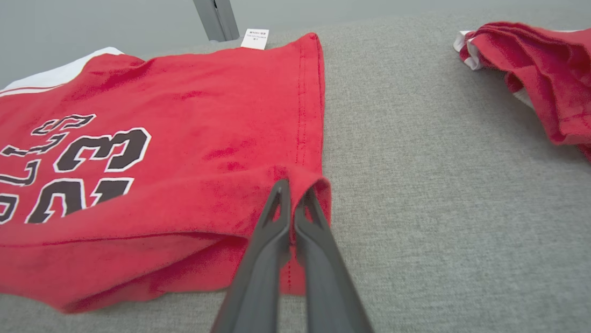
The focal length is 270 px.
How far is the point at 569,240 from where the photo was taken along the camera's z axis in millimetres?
137

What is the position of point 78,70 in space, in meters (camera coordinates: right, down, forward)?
(-0.274, -0.121, 0.317)

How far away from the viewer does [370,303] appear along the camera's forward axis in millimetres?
130

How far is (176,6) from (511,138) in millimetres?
637

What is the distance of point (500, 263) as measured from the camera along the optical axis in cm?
13.4

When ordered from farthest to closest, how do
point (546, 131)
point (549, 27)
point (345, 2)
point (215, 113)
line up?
point (345, 2) > point (549, 27) > point (215, 113) > point (546, 131)

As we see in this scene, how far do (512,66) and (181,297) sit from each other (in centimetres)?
24.4

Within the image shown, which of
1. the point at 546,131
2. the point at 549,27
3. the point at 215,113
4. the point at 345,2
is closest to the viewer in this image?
the point at 546,131

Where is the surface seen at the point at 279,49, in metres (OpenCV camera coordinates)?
(-0.016, -0.120, 0.275)

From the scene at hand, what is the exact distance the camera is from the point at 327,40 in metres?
0.29

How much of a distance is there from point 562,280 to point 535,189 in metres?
0.05

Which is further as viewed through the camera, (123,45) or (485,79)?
(123,45)

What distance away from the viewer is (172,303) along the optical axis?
139 millimetres

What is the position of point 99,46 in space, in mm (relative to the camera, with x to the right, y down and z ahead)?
(-473, -292, 611)

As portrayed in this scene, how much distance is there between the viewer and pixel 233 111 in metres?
0.21

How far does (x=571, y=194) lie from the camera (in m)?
0.15

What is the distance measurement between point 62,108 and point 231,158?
0.730 ft

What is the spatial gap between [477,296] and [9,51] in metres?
1.00

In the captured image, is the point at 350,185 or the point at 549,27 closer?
the point at 350,185

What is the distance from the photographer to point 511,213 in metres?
0.15

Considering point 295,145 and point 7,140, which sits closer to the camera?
point 295,145

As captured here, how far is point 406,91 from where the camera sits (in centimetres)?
21.7

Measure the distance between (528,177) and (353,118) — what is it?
11.2 centimetres
